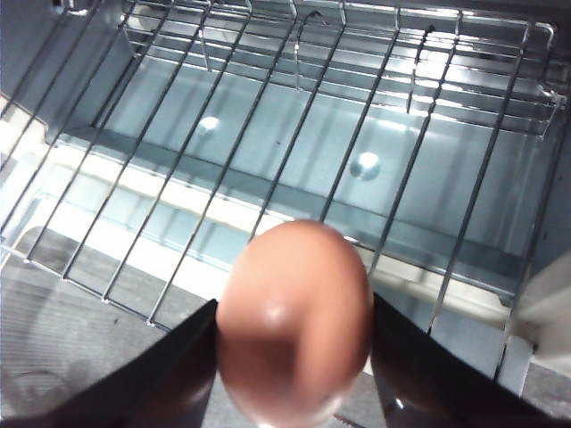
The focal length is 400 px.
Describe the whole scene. A rounded reddish-brown object is held between dark gripper fingers in the foreground. Behind it is a rack of thin parallel wires over a pale, bluish-grey surface with bright light reflections. A grey surface is visible at the lower left.
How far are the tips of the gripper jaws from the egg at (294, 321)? 34 millimetres
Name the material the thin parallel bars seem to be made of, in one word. Metal
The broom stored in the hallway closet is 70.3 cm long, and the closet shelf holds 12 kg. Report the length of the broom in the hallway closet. 70.3 cm
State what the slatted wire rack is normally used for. holding or draining items
